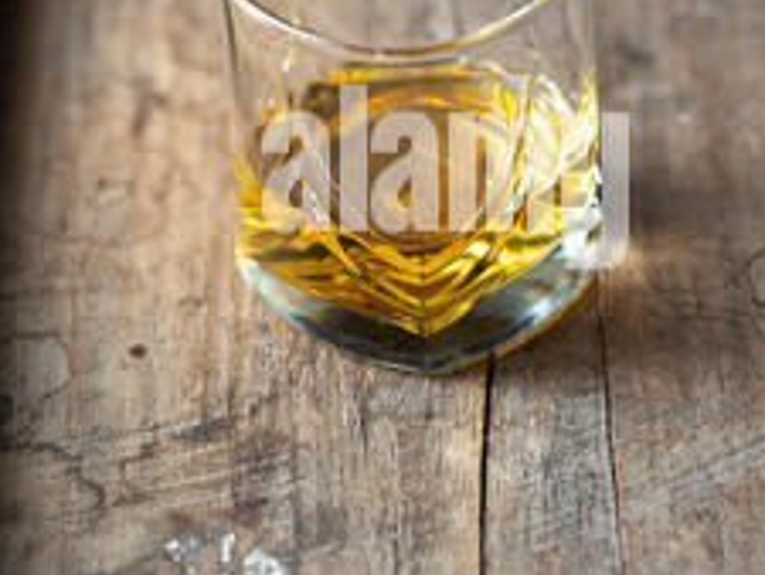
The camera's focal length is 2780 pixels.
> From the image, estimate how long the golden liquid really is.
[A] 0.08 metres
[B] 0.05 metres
A
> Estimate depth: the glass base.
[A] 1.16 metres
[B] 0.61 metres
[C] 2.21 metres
B
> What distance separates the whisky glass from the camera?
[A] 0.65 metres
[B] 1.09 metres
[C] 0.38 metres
A
